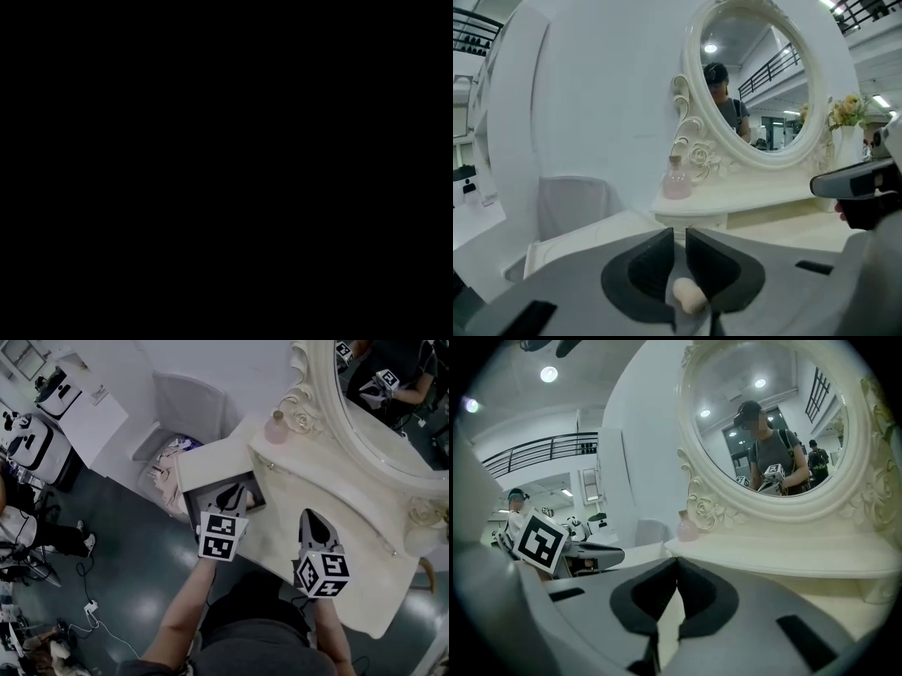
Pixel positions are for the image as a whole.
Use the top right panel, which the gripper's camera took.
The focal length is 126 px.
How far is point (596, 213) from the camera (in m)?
0.39
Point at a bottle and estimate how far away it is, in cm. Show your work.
Location: (676, 182)
Edges: (663, 177), (689, 177)
Size in the image = 689 - 663 = 26 px
True size ≈ 6.5 cm
Depth = focal length * true size / size in the image = 126 * 6.5 / 26 = 31.5 cm
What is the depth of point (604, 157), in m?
0.42
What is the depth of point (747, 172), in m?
0.35
